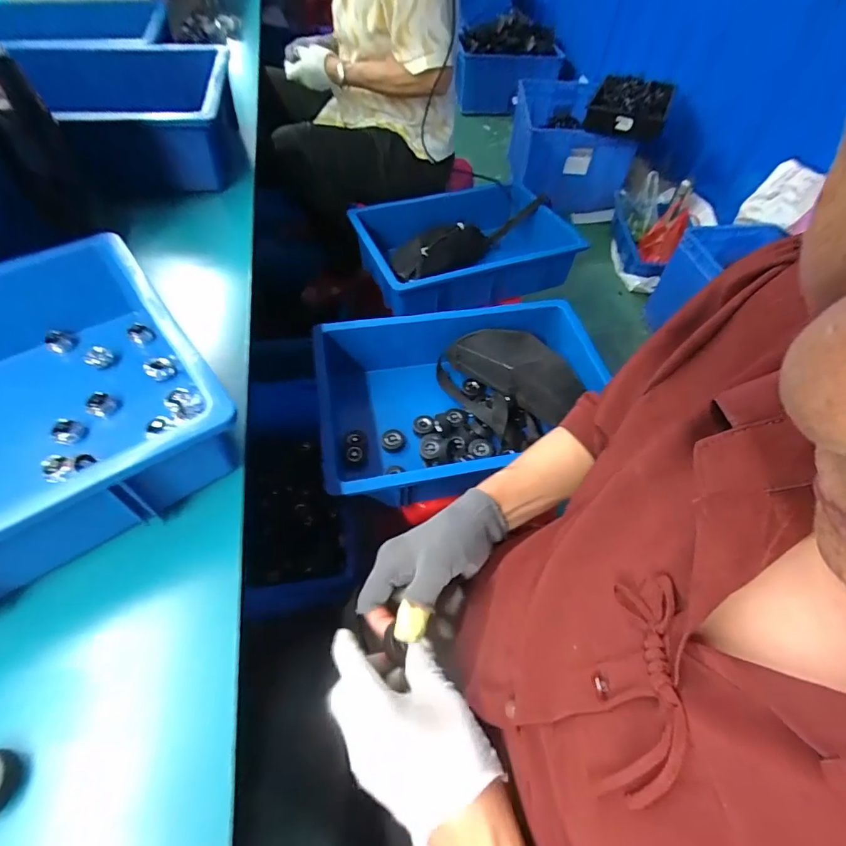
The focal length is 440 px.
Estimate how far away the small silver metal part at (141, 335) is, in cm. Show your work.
Edges: (127, 334), (155, 334)
Physical size ≈ 3.1 cm
Size in pixels = 155 - 127 = 28 px
Depth = focal length × physical size / size in pixels = 440 × 3.1 / 28 = 48.7 cm
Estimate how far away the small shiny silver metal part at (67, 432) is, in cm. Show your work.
Edges: (50, 431), (88, 431)
Physical size ≈ 3.5 cm
Size in pixels = 88 - 50 = 38 px
Depth = focal length × physical size / size in pixels = 440 × 3.5 / 38 = 40.5 cm
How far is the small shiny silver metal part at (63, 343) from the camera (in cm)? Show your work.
Edges: (44, 341), (78, 341)
Physical size ≈ 3.7 cm
Size in pixels = 78 - 44 = 34 px
Depth = focal length × physical size / size in pixels = 440 × 3.7 / 34 = 47.9 cm
